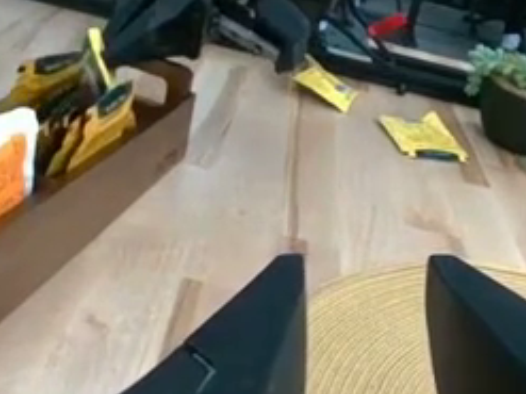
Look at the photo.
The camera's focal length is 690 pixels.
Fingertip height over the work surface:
16.3 cm
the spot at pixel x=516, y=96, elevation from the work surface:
5.2 cm
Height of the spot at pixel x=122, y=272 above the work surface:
0.0 cm
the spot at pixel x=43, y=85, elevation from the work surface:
7.5 cm
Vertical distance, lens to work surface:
22.5 cm
